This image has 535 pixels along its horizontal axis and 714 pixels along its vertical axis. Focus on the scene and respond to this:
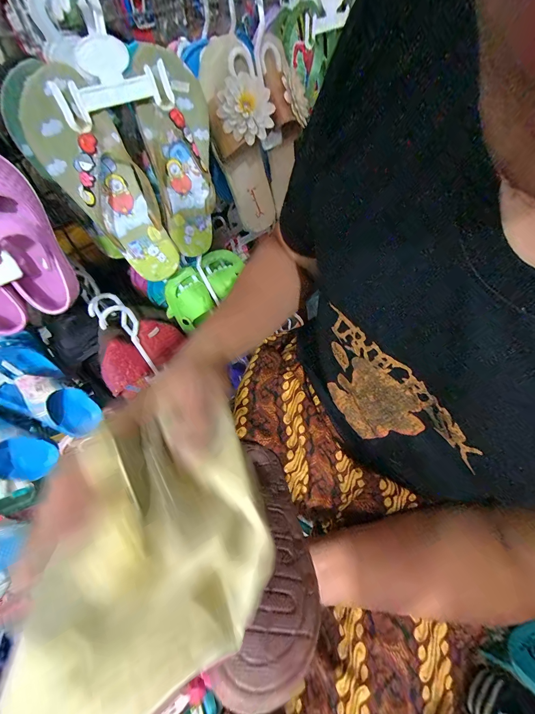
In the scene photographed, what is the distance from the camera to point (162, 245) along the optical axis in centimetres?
36.1

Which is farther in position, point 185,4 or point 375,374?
point 185,4

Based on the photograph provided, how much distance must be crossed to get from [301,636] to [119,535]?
0.156m

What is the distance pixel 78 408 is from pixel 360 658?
1.655 ft

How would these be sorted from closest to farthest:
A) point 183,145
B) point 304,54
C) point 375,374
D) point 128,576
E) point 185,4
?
point 128,576
point 375,374
point 183,145
point 185,4
point 304,54

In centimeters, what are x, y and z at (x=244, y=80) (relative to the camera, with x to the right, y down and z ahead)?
(-2.8, -33.8, 34.6)

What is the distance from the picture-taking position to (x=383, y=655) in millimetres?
301

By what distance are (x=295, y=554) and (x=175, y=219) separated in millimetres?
401

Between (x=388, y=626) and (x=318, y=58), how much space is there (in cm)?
79.2

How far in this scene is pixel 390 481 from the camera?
321mm

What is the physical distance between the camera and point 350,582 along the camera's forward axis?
0.948ft

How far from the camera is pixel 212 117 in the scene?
1.139ft

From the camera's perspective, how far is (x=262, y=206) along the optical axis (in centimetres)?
48.1

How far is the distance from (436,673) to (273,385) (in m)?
0.344

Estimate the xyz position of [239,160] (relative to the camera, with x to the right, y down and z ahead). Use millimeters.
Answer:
(-40, -281, 404)

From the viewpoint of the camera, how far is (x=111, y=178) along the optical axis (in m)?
0.313

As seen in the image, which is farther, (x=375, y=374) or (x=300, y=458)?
(x=300, y=458)

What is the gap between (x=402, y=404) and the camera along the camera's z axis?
0.245m

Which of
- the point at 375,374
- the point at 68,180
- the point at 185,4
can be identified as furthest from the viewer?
the point at 185,4

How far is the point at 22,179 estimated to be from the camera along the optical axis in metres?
0.263

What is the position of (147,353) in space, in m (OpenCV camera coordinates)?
(-0.195, -0.006, 0.460)

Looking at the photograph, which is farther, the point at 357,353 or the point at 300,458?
the point at 300,458

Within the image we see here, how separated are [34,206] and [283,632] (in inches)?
15.98
